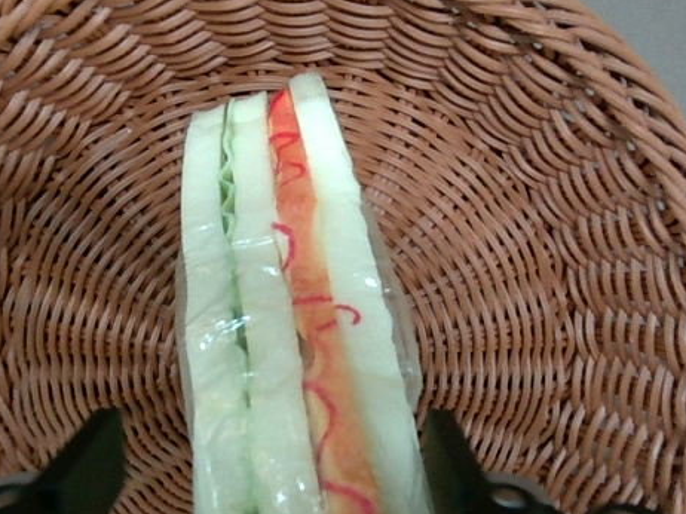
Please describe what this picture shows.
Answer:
A toy-like sandwich in clear wrapping, with white bread, a green layer and an orange-red layer, lies in a brown wicker basket between two dark gripper fingers.
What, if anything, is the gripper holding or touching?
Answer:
Nothing clearly visible.
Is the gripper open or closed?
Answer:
Open.
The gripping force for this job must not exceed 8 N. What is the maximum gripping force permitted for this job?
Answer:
The maximum permitted gripping force is 8 N.
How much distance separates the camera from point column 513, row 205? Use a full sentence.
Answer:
In camera coordinates, point column 513, row 205 has a depth of 215 millimetres.
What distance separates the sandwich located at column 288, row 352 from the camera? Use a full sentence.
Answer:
Seen from the camera, the sandwich located at column 288, row 352 lies at a depth of 131 millimetres.
